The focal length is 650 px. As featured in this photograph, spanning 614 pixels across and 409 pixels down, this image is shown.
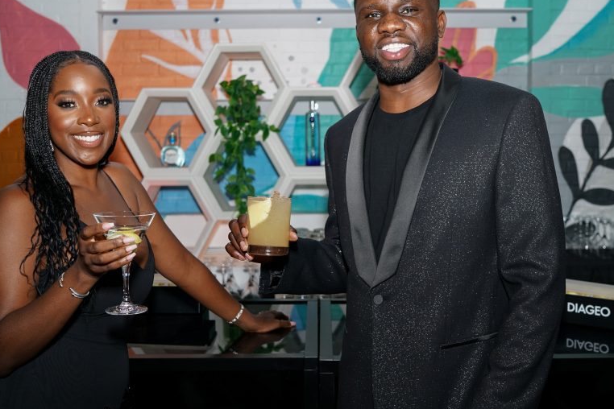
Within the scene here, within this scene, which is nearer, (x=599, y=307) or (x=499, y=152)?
(x=499, y=152)

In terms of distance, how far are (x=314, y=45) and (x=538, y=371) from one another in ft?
12.2

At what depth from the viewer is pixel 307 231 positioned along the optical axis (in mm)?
4090

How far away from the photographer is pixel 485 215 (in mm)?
1369

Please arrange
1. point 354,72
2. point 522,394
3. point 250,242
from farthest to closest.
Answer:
point 354,72, point 250,242, point 522,394

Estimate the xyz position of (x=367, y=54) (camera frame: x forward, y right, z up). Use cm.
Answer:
(155, 15, 36)

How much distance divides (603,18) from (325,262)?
147 inches

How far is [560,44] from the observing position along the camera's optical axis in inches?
178

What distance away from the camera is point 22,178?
5.49 feet

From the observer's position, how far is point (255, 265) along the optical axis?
148 inches

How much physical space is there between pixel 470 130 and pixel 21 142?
4.07 metres

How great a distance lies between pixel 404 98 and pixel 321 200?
3.21 meters

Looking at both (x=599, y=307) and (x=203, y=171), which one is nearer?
(x=599, y=307)

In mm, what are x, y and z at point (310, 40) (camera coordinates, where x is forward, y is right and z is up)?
(4677, 26, 1186)

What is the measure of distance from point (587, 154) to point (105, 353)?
392cm

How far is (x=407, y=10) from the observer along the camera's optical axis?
151 centimetres

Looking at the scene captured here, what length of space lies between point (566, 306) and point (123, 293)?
1256 millimetres

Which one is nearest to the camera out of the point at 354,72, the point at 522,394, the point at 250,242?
the point at 522,394

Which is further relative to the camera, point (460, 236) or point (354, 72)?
point (354, 72)

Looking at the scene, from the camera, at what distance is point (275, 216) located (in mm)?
1553

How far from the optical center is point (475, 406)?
1301mm

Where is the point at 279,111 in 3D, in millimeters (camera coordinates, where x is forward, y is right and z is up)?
(4293, -184, 615)

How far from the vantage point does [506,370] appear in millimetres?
1295
